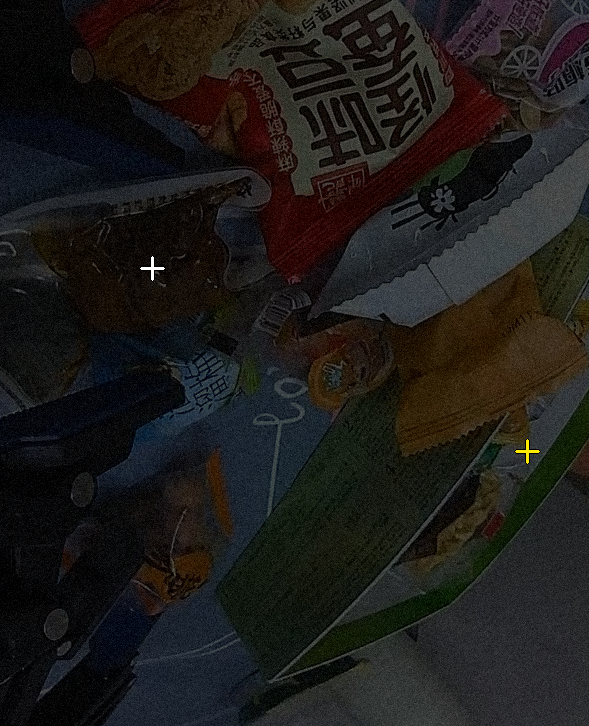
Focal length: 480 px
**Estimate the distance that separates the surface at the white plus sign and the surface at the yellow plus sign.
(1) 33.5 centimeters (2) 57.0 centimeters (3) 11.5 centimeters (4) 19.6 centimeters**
1

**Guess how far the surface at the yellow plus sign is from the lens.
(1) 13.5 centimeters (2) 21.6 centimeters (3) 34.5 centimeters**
3

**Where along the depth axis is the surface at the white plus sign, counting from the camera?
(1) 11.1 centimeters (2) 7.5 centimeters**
1

